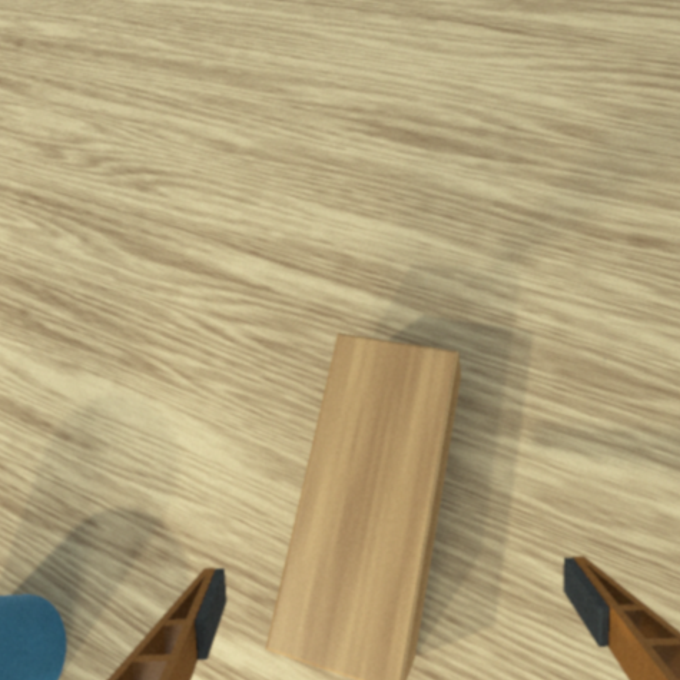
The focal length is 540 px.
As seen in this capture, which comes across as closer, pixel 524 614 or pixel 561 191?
pixel 524 614

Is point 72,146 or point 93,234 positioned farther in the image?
point 72,146

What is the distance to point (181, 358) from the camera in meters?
0.30

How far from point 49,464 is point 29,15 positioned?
0.35 meters

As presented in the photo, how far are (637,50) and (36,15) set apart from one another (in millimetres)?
425

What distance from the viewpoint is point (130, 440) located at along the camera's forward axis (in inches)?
11.63

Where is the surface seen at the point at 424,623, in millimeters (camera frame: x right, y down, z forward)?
(36, 122, 239)

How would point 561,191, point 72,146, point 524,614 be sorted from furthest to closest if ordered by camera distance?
1. point 72,146
2. point 561,191
3. point 524,614

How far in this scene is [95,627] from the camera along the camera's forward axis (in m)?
0.27

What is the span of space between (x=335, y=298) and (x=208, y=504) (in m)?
0.12

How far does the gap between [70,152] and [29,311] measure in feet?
0.37

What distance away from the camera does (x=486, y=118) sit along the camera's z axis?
29.7cm

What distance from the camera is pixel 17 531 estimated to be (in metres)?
0.30

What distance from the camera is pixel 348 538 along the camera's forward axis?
0.21 meters

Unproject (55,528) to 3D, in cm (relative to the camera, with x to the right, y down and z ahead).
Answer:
(-14.9, 9.9, 29.2)

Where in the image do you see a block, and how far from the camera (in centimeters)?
(368, 511), 21.0 centimeters

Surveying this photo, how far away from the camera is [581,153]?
0.913 ft

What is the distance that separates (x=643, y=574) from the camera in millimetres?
225
